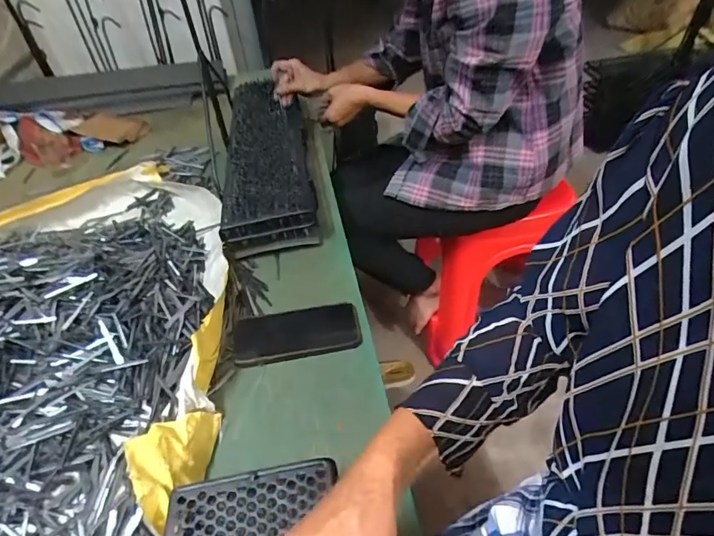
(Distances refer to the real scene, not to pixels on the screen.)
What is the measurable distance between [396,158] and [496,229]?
0.274 m

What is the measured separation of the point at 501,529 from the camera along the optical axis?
447 mm

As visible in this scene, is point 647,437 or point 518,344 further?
point 518,344

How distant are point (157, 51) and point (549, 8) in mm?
1739

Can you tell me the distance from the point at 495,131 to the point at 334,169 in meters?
0.344

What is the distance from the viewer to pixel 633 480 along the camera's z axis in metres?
0.262

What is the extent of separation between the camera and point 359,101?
0.906 metres

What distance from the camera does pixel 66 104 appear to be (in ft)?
4.023

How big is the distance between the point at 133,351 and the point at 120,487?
0.172 meters

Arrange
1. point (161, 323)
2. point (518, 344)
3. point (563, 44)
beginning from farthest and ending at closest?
point (563, 44) > point (161, 323) > point (518, 344)

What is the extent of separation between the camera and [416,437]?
13.01 inches

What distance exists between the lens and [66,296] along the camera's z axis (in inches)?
24.81

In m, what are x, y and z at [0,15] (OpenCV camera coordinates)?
(-1.252, -0.884, 1.583)

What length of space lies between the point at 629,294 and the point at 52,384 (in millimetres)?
606

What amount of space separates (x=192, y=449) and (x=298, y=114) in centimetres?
75.1

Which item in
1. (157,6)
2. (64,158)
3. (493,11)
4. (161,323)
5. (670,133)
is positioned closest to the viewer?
(670,133)

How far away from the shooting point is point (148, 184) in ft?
2.950

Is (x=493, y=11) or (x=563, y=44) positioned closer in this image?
(x=493, y=11)

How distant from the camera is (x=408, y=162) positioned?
3.090 ft

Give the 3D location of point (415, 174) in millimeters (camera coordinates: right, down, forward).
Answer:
(122, -194, 933)

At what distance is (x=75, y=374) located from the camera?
546 mm

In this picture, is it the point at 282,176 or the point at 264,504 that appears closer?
the point at 264,504

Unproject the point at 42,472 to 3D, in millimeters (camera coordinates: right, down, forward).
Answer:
(-330, 214, 474)
